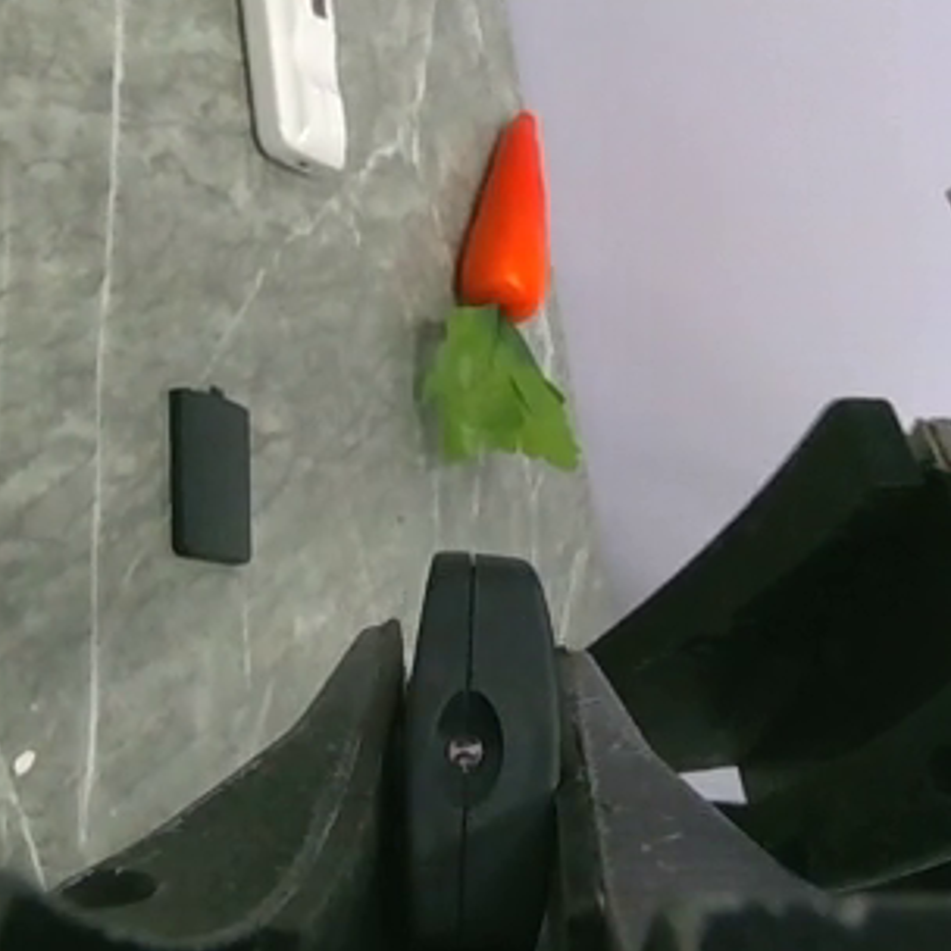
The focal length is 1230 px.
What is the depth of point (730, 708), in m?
0.23
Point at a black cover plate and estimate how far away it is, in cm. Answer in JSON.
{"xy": [211, 473], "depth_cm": 41.3}
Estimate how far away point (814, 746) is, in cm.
22.3
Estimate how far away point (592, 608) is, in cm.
78.0
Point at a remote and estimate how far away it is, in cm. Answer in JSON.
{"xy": [480, 767], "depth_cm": 10.3}
